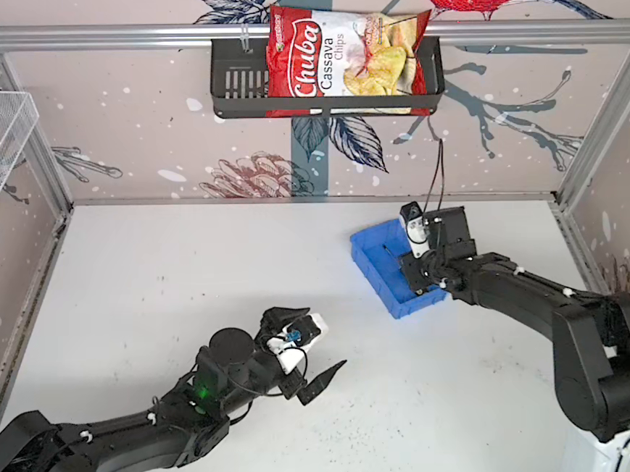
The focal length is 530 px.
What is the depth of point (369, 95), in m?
0.893
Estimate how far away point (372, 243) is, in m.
1.118
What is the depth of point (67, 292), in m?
1.083
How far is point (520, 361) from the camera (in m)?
0.968
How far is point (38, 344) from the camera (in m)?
1.009
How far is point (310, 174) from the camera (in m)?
1.234
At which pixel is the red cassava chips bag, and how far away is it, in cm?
(310, 52), 89.2 cm
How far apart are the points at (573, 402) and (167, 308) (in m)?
0.753
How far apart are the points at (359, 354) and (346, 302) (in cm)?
12.8
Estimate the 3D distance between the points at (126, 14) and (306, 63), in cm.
33.9
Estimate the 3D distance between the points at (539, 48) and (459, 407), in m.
0.683
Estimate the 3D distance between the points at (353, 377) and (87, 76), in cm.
76.7
